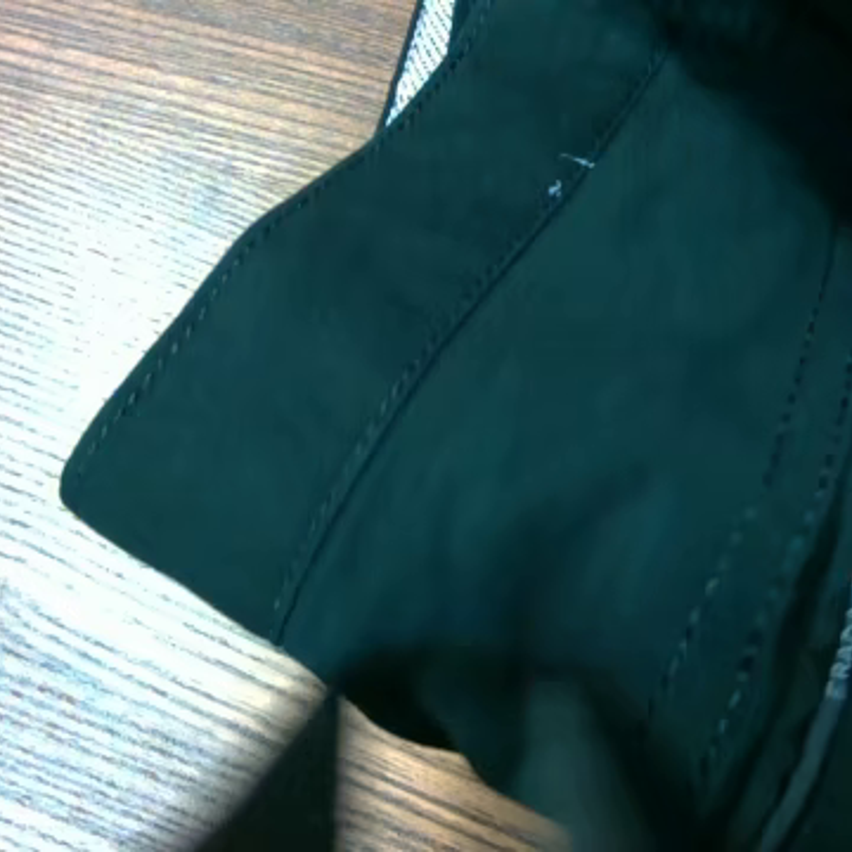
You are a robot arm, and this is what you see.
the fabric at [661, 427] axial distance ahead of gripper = 2.2in.
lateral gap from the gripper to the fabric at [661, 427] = Right by 1.5in.
